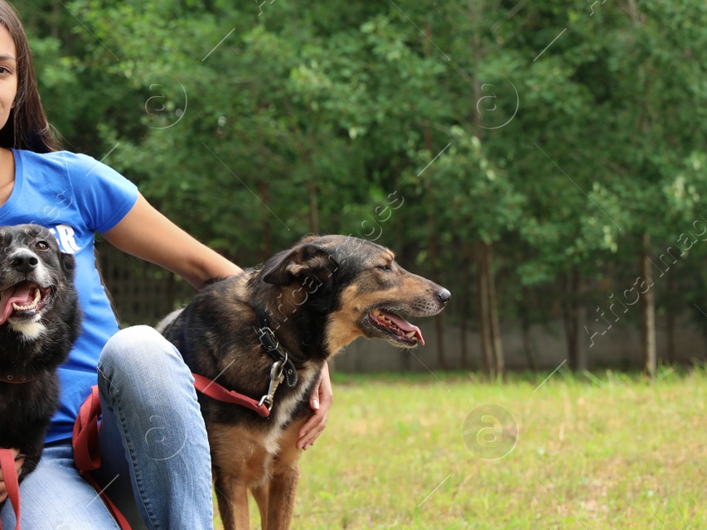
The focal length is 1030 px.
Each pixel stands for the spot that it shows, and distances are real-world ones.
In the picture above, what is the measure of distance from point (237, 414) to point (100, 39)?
967 cm

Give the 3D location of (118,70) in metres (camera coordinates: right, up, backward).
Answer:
(-2.69, 2.23, -11.70)

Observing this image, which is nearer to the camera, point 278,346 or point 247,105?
point 278,346

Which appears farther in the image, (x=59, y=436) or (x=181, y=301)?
(x=181, y=301)

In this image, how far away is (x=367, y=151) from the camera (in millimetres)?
12019

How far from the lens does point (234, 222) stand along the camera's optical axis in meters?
13.5

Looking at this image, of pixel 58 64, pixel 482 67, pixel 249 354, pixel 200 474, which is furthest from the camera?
pixel 58 64

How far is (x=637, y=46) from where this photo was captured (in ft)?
34.7

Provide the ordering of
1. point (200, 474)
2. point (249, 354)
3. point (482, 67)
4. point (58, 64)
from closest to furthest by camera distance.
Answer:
1. point (200, 474)
2. point (249, 354)
3. point (482, 67)
4. point (58, 64)

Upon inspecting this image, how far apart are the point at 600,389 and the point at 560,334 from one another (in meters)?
7.21

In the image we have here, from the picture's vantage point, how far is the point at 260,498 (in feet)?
11.6

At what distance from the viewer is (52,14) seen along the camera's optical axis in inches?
572

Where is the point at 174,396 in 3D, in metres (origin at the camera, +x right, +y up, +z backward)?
(-0.47, -0.35, -2.70)

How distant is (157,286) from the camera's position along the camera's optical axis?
14963mm

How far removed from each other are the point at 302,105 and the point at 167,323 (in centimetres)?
813

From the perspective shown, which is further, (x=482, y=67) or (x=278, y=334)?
(x=482, y=67)

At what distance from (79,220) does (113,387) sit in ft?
2.04

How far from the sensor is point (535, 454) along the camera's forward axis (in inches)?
241

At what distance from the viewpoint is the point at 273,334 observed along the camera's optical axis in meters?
3.27

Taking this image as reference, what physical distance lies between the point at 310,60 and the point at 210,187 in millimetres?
2499

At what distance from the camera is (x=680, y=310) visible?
605 inches

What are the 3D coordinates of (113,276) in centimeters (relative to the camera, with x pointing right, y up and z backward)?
(-360, -17, -1526)

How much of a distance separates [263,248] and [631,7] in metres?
5.43
